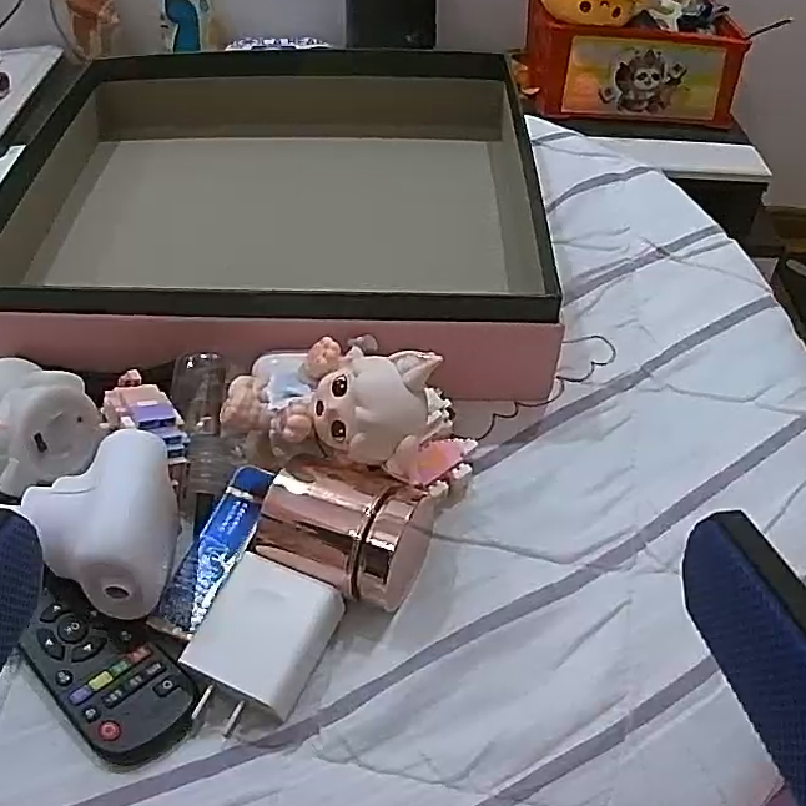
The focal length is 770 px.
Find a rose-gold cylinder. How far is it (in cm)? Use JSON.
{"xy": [347, 528], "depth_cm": 24.9}
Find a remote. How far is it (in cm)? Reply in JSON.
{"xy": [111, 675], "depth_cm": 23.4}
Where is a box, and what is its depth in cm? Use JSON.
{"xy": [243, 207], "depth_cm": 43.8}
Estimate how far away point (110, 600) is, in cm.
24.1
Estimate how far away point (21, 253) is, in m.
0.39
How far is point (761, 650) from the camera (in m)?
0.08
